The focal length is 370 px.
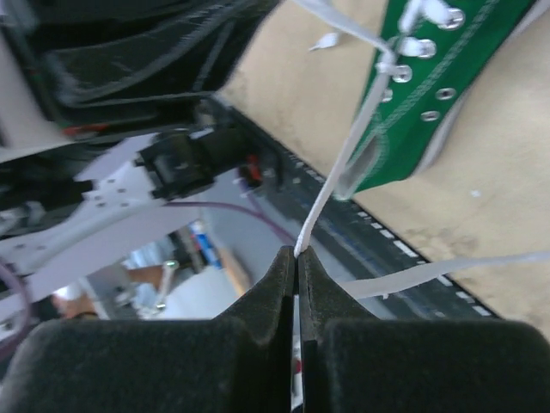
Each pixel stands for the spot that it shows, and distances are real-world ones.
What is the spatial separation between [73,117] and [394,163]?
7.28 inches

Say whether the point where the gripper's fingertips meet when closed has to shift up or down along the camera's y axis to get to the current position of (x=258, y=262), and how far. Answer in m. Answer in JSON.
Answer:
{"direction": "down", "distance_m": 0.104}

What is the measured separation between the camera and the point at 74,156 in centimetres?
23.7

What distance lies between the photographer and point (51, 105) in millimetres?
165

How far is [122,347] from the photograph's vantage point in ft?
0.110

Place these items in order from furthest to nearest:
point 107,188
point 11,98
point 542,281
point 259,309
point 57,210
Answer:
1. point 107,188
2. point 57,210
3. point 542,281
4. point 11,98
5. point 259,309

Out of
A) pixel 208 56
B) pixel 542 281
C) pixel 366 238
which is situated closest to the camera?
pixel 208 56

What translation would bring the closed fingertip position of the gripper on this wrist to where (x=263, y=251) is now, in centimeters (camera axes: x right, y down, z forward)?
(-3.1, 7.2, 59.7)

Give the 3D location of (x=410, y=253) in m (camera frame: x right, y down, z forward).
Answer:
(0.133, 0.046, 0.356)

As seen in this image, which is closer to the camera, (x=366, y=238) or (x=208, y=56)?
(x=208, y=56)

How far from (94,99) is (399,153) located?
17.4 centimetres

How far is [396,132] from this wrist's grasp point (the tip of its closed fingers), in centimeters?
11.3

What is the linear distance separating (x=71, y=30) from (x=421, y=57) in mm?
161

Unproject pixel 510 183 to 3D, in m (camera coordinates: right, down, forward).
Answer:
(0.155, -0.015, 0.234)

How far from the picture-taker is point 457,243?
0.982 feet

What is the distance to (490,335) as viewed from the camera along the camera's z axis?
3.2 centimetres

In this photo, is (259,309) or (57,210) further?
(57,210)

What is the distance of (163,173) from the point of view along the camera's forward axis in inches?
19.23

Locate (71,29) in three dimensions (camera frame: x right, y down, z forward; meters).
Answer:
(-0.086, -0.075, 0.165)

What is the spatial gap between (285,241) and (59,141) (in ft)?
1.503

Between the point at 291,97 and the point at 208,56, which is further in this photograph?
the point at 291,97

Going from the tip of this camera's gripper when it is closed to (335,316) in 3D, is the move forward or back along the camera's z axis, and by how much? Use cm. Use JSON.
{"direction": "back", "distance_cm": 7.2}

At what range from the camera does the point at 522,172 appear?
22.4 cm

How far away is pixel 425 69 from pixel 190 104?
5.32 inches

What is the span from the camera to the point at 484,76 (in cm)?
21.8

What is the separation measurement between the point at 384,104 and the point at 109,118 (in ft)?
0.469

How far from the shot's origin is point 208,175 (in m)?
0.517
